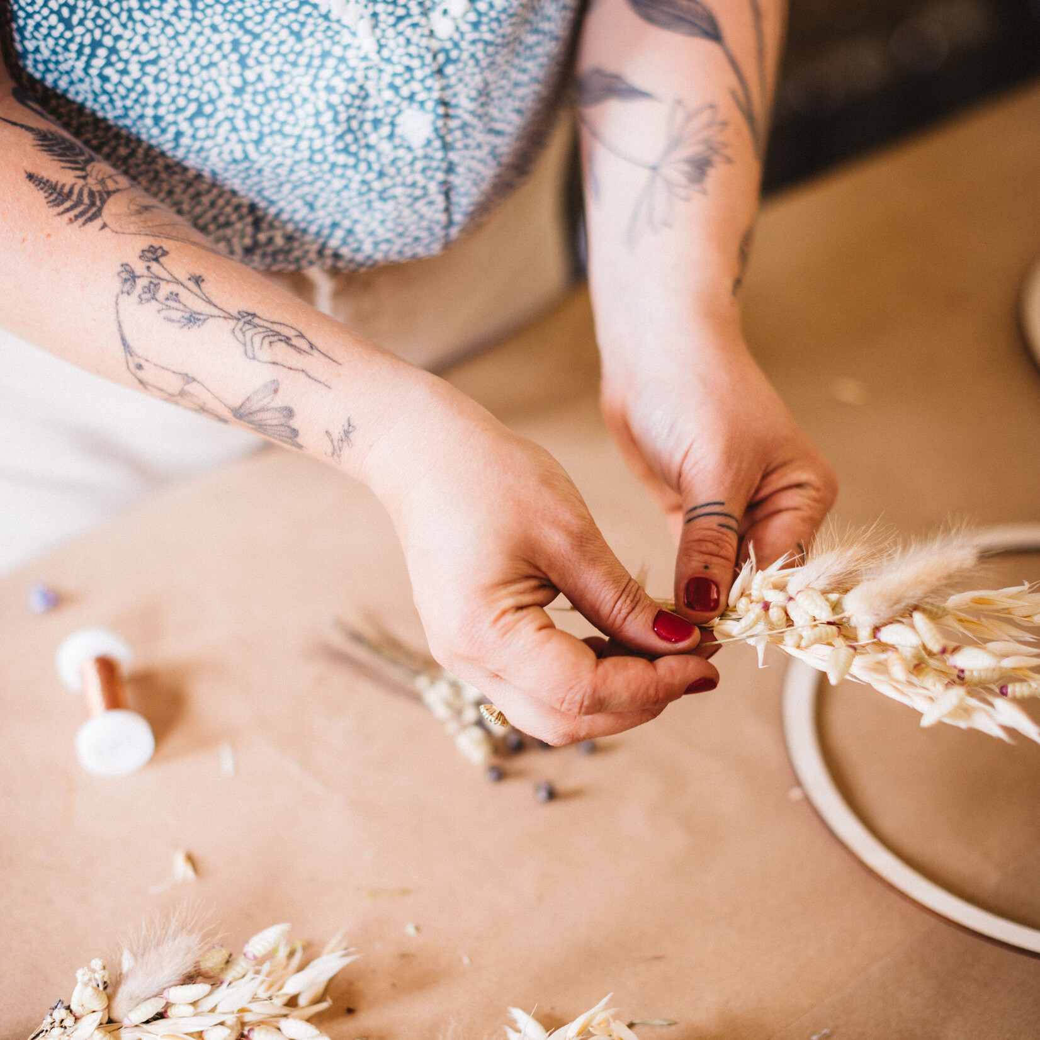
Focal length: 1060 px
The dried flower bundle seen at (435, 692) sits 17.4 inches from the camera.
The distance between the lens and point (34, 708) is 17.6 inches.
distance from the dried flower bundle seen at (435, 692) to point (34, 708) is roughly 6.6 inches
